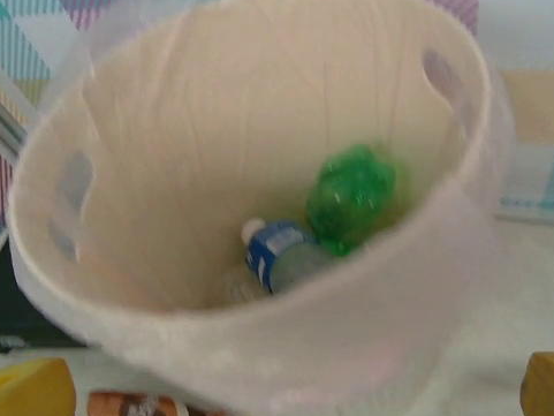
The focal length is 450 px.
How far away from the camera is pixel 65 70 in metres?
0.31

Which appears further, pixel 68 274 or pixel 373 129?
pixel 373 129

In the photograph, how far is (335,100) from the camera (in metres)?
0.38

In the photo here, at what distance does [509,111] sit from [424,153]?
13.5 cm

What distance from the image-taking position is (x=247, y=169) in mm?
441

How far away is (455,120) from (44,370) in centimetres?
25.4

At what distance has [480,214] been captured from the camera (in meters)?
0.16

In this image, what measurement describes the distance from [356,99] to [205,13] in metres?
0.13

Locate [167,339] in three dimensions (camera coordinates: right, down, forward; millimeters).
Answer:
(-41, 49, 169)

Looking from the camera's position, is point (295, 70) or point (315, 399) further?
point (295, 70)

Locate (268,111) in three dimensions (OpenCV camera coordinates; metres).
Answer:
(-0.007, -0.085, 0.399)

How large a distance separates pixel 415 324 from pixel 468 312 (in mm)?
299

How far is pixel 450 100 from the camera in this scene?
0.888 feet

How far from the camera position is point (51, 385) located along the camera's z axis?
0.09 meters

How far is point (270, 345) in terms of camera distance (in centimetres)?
16.3

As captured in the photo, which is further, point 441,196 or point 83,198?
point 83,198

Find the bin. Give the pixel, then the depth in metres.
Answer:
(272, 357), 0.164 metres

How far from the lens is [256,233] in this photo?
41.7 centimetres
